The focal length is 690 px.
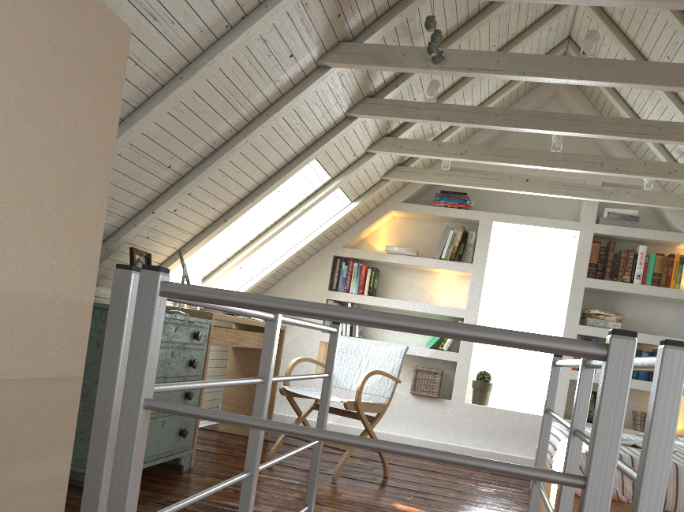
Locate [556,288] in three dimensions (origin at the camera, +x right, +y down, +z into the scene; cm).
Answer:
(160, 25, 519)

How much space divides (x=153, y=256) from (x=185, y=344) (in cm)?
61

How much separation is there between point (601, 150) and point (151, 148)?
11.8 ft

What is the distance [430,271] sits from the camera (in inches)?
209

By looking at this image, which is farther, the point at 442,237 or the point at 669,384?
the point at 442,237

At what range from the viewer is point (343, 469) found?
403 centimetres

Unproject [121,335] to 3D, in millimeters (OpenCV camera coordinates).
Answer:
(-341, 122, 1065)

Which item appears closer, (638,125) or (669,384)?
(669,384)

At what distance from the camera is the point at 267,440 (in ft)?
15.3

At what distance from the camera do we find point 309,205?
4.23 meters

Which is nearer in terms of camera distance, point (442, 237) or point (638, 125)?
point (638, 125)

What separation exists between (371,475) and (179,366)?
147 centimetres

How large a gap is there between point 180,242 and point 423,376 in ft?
7.12

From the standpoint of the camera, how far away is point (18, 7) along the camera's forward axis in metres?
1.63

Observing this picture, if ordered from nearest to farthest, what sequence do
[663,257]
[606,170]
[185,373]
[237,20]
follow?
[237,20] < [185,373] < [606,170] < [663,257]

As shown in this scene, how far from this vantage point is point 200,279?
13.8ft

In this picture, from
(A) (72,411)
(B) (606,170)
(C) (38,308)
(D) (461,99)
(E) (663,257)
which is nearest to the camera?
(C) (38,308)

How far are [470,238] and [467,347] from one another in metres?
0.80

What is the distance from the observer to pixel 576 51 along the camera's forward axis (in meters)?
4.65

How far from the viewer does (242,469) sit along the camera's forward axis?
3567 millimetres

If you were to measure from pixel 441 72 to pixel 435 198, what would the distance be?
2.52 m

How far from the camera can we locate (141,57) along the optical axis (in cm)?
232

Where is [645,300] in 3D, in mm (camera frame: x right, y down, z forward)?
(2174, 319, 4970)
